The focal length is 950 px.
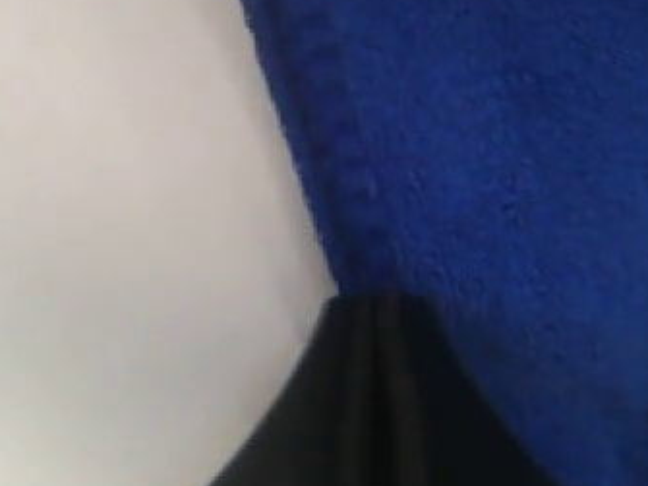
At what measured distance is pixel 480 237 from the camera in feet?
0.394

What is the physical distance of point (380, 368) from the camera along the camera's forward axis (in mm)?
99

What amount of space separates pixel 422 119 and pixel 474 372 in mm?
33

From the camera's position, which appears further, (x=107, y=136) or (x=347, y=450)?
(x=107, y=136)

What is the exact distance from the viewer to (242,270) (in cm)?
12.1

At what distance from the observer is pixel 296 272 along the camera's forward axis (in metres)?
0.122

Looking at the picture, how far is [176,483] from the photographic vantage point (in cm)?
12.5

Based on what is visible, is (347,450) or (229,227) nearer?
(347,450)

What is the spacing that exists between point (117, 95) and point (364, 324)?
40 millimetres

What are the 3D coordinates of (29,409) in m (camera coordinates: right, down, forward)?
(-0.035, 0.020, 0.121)

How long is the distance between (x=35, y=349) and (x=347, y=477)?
0.053m

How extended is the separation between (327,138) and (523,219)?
2.7 cm

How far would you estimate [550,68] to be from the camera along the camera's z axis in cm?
11.5

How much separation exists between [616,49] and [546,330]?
3.7 cm

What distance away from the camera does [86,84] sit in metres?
0.114

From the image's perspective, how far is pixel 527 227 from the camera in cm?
12.1

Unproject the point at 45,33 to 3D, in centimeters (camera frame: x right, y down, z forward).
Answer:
(-3.3, -2.5, 11.3)

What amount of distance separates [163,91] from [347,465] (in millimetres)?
54

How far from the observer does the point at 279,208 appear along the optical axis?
4.73 inches

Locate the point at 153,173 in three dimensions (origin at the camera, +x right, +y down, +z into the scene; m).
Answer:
(-0.021, -0.009, 0.117)
